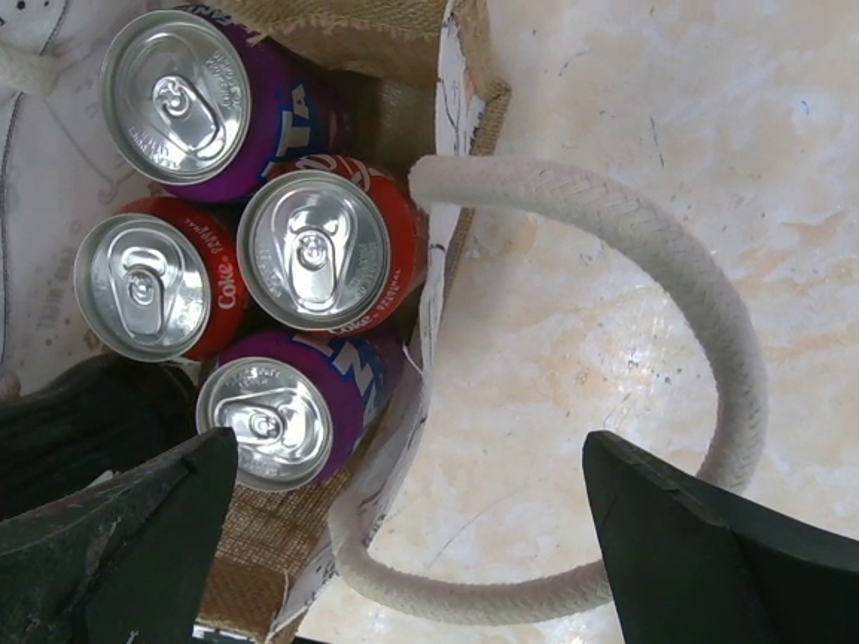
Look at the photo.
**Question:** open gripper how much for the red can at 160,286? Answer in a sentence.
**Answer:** The estimated width of the red can at 160,286 is 6.1 centimeters.

